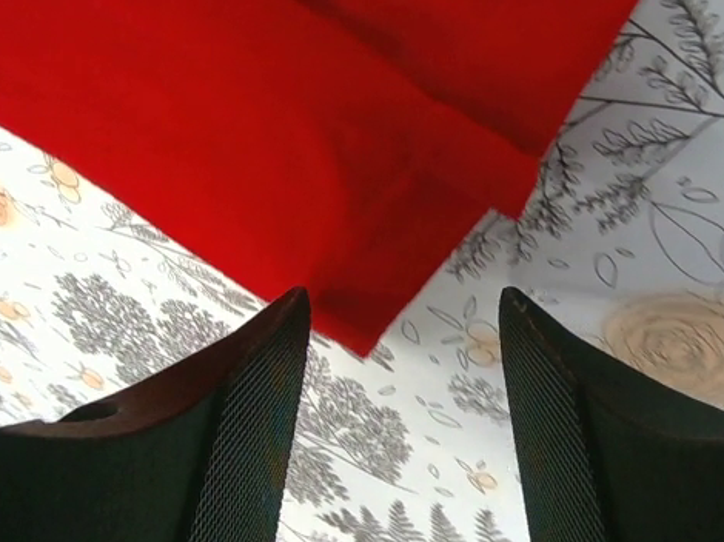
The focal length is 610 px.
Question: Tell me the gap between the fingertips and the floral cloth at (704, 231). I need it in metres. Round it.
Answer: It measures 0.07 metres.

